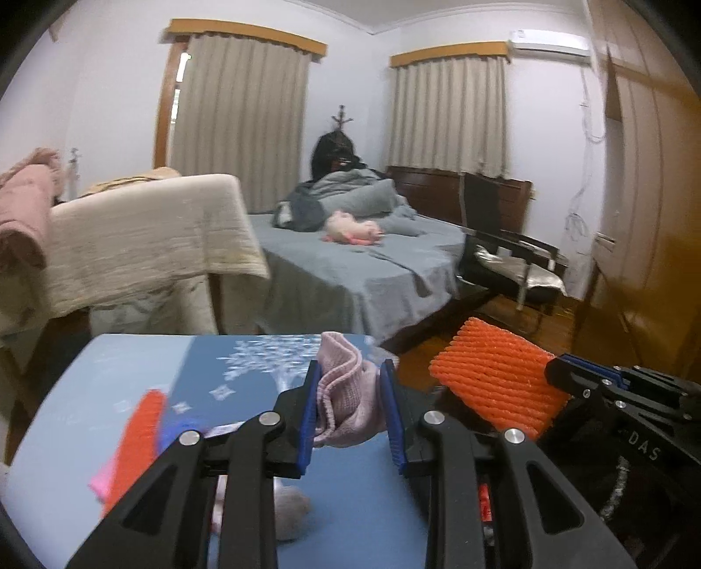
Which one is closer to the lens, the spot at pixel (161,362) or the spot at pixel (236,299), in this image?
the spot at pixel (161,362)
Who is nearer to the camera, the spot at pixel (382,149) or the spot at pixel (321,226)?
the spot at pixel (321,226)
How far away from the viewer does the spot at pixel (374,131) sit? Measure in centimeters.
299cm
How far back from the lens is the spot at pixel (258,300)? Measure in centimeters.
75cm
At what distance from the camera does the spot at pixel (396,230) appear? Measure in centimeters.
164cm
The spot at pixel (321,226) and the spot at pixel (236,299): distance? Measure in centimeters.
103cm
